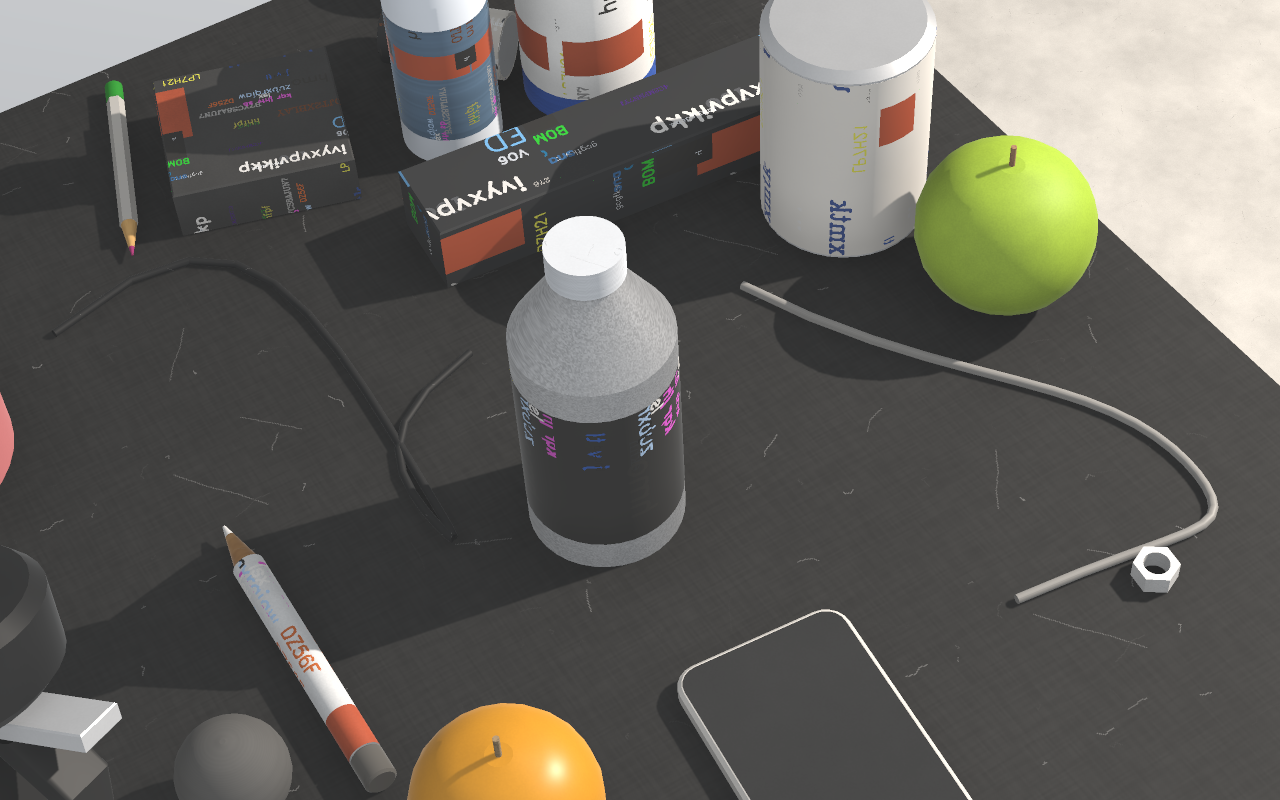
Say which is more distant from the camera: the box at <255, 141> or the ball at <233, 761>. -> The box
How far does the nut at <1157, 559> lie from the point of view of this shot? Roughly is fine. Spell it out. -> Ninety-one centimetres
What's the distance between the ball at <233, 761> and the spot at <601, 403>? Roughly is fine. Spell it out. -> Eighteen centimetres
